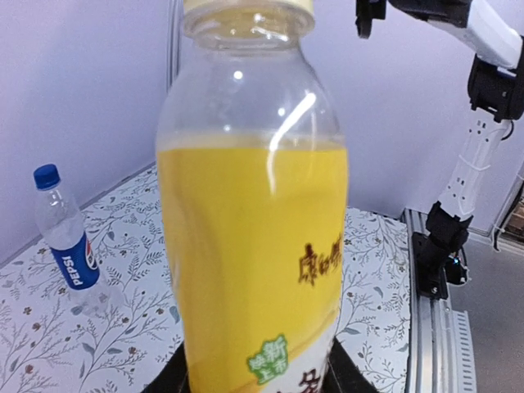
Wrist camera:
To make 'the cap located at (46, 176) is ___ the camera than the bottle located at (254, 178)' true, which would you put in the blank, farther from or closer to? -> Farther from
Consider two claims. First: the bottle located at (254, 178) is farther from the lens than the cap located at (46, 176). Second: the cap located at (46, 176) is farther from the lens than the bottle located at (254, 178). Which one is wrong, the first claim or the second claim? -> The first claim
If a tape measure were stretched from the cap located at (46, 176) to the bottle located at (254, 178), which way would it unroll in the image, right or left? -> Right
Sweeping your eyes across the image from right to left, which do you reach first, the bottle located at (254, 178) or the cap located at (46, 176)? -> The bottle
